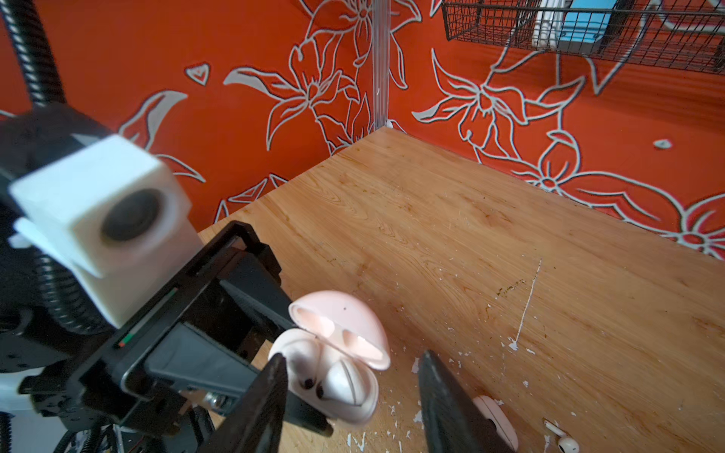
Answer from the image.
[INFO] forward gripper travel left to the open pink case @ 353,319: 1.5 centimetres
